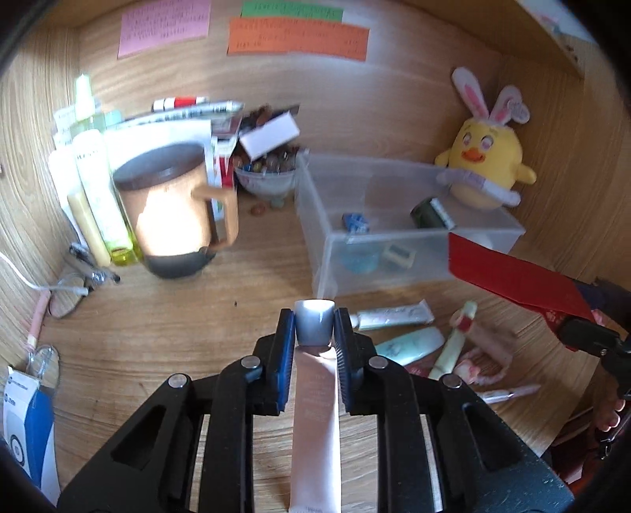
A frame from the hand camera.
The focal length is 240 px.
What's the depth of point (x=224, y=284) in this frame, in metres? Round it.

0.22

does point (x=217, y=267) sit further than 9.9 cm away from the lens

Yes.

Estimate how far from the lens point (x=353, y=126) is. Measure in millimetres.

364

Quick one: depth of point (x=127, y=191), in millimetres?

140

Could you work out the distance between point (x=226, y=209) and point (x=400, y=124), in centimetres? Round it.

36

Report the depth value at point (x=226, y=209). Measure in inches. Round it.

7

